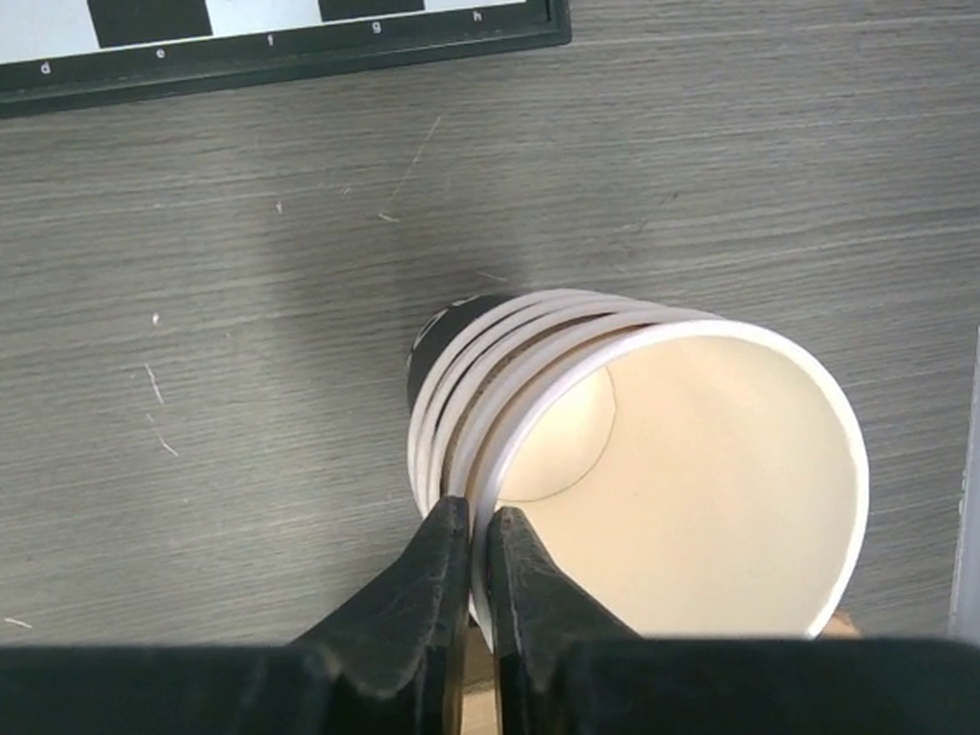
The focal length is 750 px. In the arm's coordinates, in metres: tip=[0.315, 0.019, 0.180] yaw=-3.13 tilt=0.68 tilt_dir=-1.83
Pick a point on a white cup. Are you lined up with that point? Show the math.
White cup: at (638, 417)
Spot straight below the gripper: (395, 380)
Error right in the image: about 0.064 m
Error up in the image: about 0.002 m
Image right, in the arm's axes = (cos(yaw), sin(yaw)) = (cos(-3.13), sin(-3.13)) = (-1.000, -0.012)
Image up, in the arm's axes = (-sin(yaw), cos(yaw)) = (0.012, -1.000)
Move = error right * image right + error up * image up = 0.064 * (-1.000, -0.012) + 0.002 * (0.012, -1.000) = (-0.064, -0.003) m
New position = tip + move = (0.315, 0.019) + (-0.064, -0.003) = (0.251, 0.016) m
Distance to move = sqrt((-0.064)^2 + (-0.003)^2) = 0.064 m
Lined up (within 0.02 m)? 0.064 >= 0.02, so no
